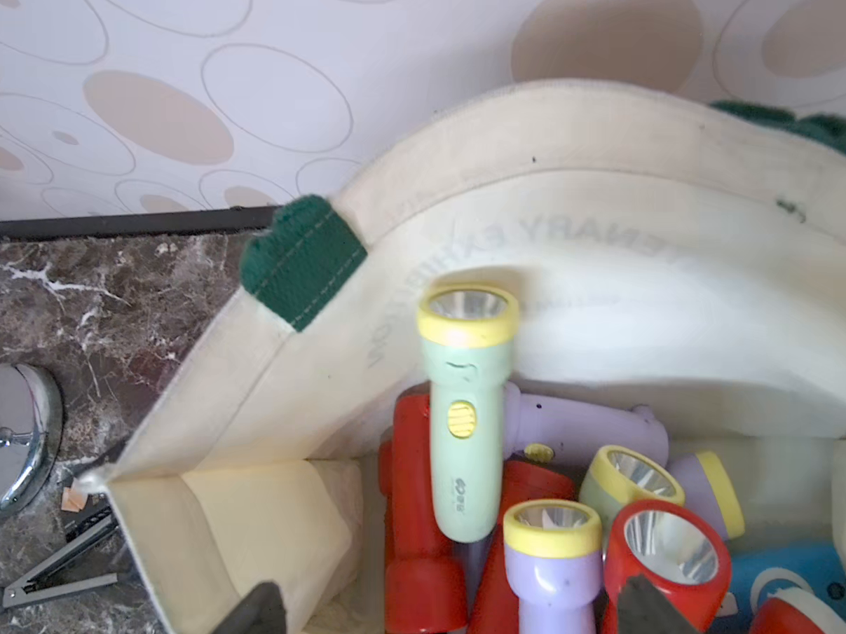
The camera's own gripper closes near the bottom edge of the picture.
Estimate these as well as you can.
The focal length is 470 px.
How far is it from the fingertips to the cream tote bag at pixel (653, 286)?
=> 15.1 centimetres
